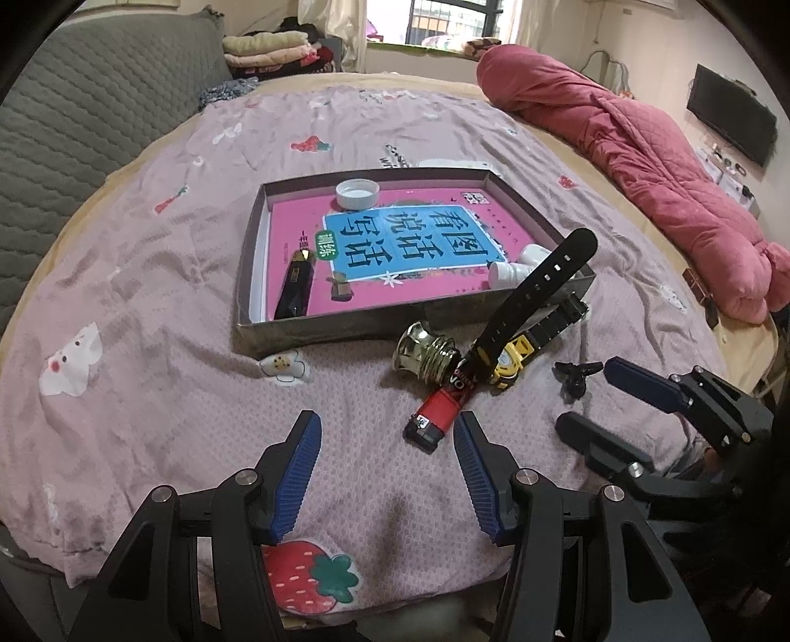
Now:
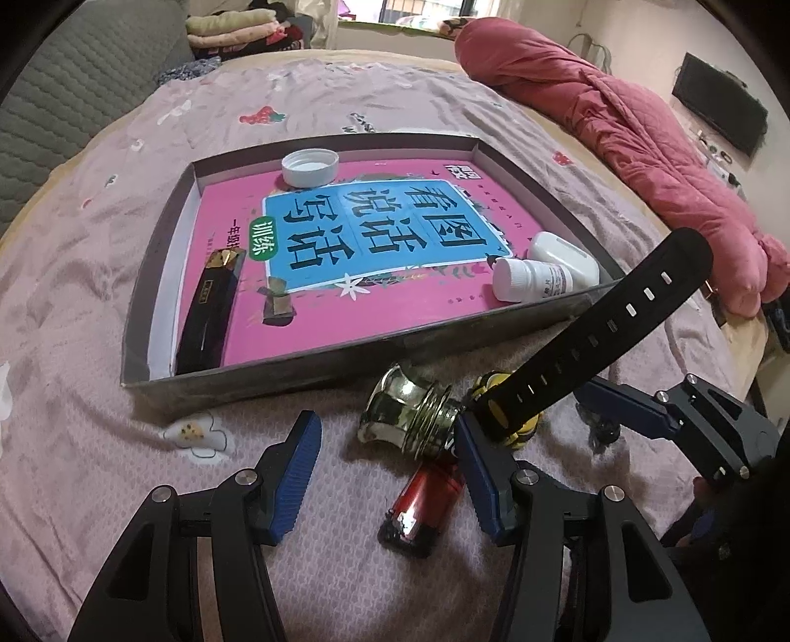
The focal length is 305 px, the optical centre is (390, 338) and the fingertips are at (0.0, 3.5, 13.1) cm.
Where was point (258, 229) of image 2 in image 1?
[322, 239]
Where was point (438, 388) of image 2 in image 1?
[443, 338]
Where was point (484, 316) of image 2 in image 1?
[479, 297]
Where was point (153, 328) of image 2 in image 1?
[251, 298]
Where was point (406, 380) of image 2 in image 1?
[422, 330]
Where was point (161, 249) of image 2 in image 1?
[251, 247]
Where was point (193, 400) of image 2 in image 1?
[287, 339]
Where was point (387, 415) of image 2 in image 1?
[409, 351]
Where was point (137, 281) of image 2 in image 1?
[241, 267]
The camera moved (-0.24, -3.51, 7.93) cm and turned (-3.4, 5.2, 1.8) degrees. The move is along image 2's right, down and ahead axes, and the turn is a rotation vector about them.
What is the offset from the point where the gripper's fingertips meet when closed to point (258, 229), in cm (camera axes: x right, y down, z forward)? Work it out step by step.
Match in image 1: (322, 239)
Lens distortion: too large to triangulate
Depth ≈ 19.2 cm
Right of the camera ≈ -9.4 cm
Down from the camera ≈ -7.8 cm
From the fingertips = (right, down, depth) − fingertips = (-9.4, -7.8, 19.2) − (0.0, 3.5, 13.1) = (-9.4, -11.3, 6.1) cm
If I closed now, would that point be between the fingertips? no
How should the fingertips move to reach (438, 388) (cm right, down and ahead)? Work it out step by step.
Match in image 1: (443, 338)
Lens distortion: small
With the camera's turn undone = (443, 338) rotated by (3.4, -5.2, -1.8) degrees = (415, 319)
Shift in y = 319 − 388 = -69 px
Pixels from centre = 319 − 338 = -19 px
Depth = (focal length × move down − pixels from centre × move ahead) ÷ shift = (305 × (-3.51) − (-19) × 7.93) ÷ (-69) = (-1070.55 − (-150.67)) ÷ (-69) = -919.88 ÷ (-69) = 13.3 cm
Right of the camera = (x − centre x) × depth ÷ focal length = (438 − 390) × 13.3 ÷ 305 = 2.1 cm
Down from the camera = (y − centre y) × depth ÷ focal length = (388 − 338) × 13.3 ÷ 305 = 2.2 cm
From the fingertips = (right, down, depth) − fingertips = (2.1, 2.2, 13.3) − (0.0, 3.5, 13.1) = (2.1, -1.3, 0.2) cm
If I closed now, would that point be between the fingertips? maybe
